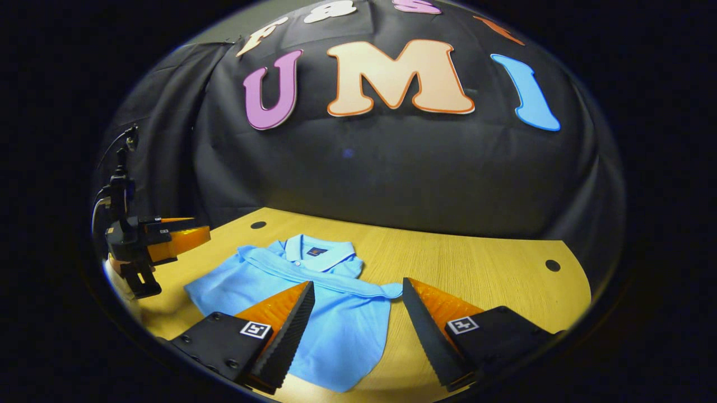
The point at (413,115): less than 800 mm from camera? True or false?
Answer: true
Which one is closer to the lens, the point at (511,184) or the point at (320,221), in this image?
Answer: point at (511,184)
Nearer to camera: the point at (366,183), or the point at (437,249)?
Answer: point at (437,249)
